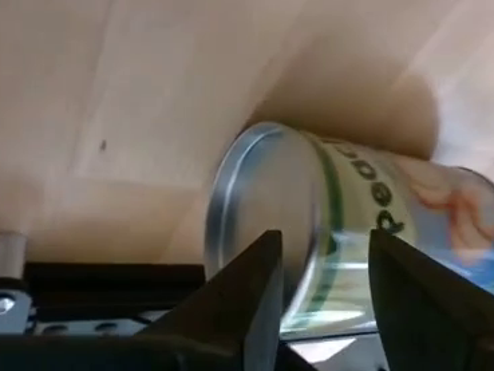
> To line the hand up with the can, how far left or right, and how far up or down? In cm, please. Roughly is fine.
Left by 0cm, up by 1cm
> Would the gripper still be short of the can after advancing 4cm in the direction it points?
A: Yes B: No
B: No
